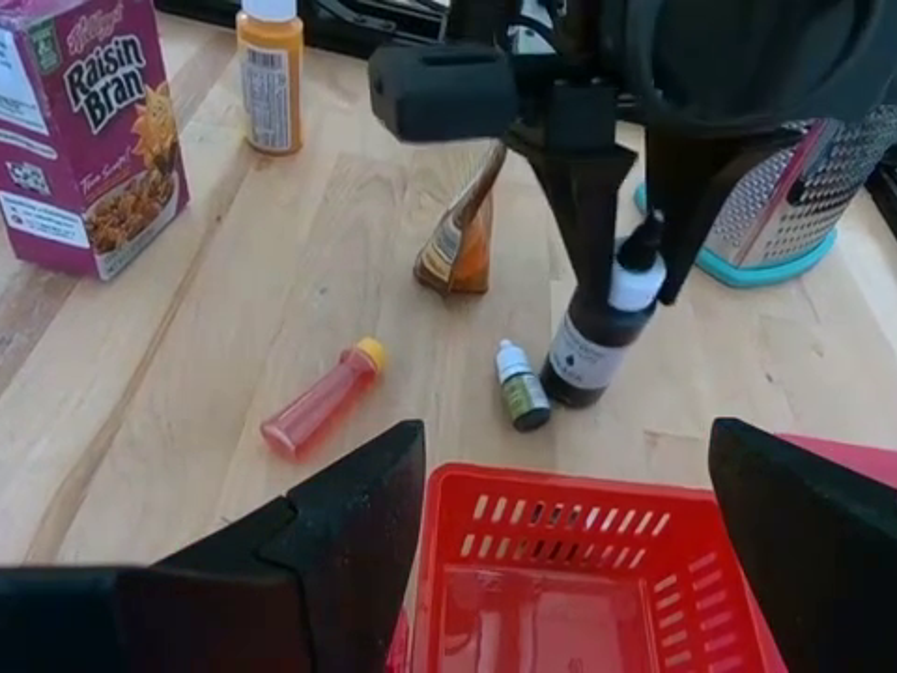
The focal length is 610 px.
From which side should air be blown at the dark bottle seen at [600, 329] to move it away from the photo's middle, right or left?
Left
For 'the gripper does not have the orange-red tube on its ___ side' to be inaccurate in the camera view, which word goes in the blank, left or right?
Left
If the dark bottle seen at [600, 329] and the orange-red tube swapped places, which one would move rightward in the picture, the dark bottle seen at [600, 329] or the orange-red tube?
The orange-red tube
